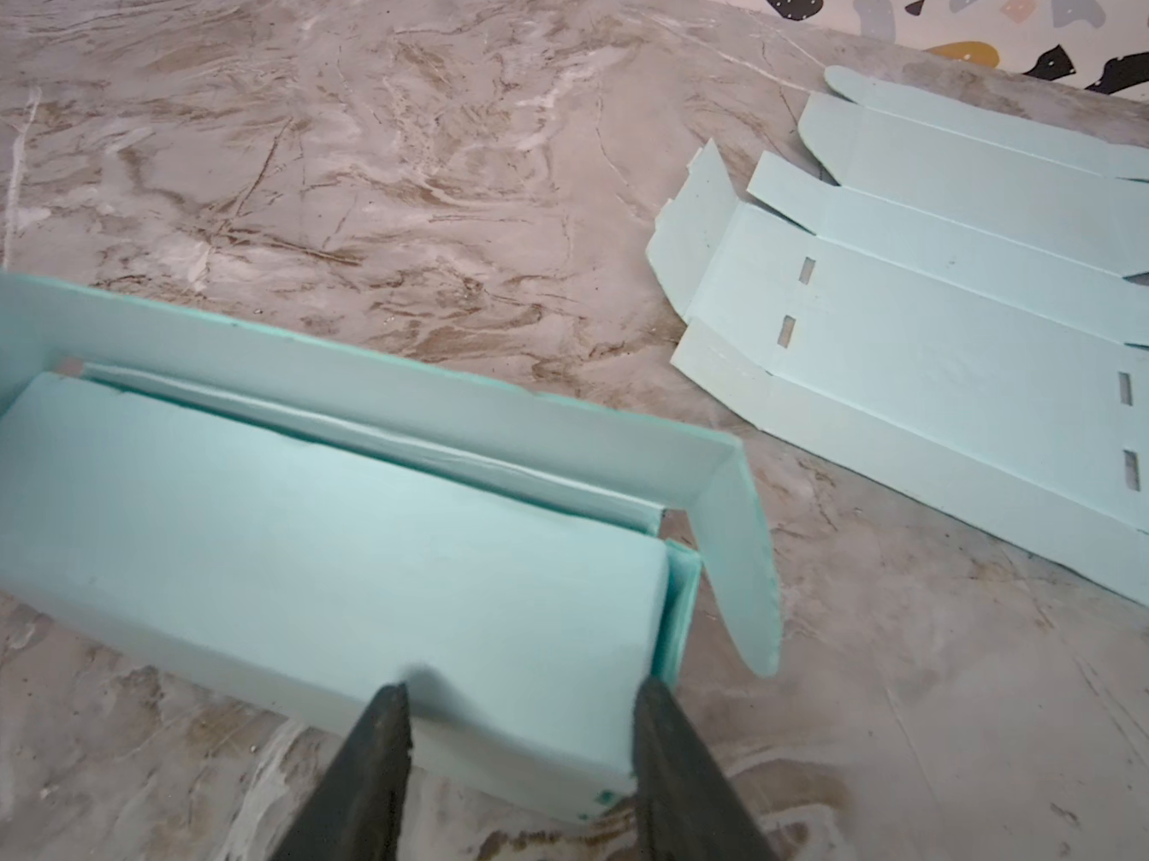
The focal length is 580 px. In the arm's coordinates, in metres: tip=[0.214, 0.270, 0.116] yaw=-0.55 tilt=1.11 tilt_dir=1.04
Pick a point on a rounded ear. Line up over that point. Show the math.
Rounded ear: at (749, 580)
Going straight down, the gripper lands at: (514, 715)
Gap right in the image ≈ 0.042 m
Gap up in the image ≈ 0.020 m
Image right, in the arm's axes = (cos(yaw), sin(yaw)) = (cos(-0.55), sin(-0.55)) = (0.853, -0.523)
Image up, in the arm's axes = (-sin(yaw), cos(yaw)) = (0.523, 0.853)
Move = gap right × image right + gap up × image up = 0.042 × (0.853, -0.523) + 0.020 × (0.523, 0.853) = (0.046, -0.005) m
Target = tip + move = (0.214, 0.270) + (0.046, -0.005) = (0.260, 0.265) m
Distance to move = √(0.046² + (-0.005)²) = 0.046 m
Lined up before the move (within 0.02 m)? 0.046 ≥ 0.02, so no
